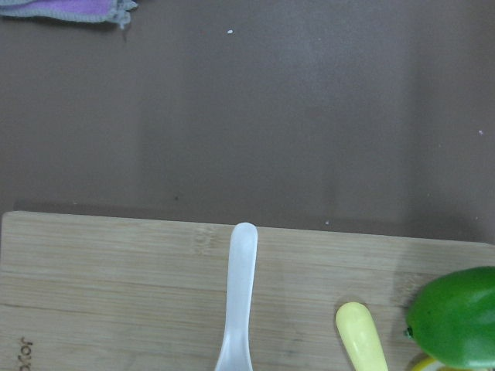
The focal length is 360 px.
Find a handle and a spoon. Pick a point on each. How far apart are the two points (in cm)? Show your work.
Handle: pixel (356, 328), depth ≈ 21.7 cm
Spoon: pixel (234, 359), depth ≈ 21.9 cm
Difference across the image ≈ 7.7 cm
Depth difference = 21.9 - 21.7 = 0.2 cm
Total distance = √(difference across the image² + depth difference²) = √(7.7² + 0.2²) = 7.7 cm
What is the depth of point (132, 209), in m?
0.256
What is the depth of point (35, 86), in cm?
26.2
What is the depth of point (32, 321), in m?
0.242
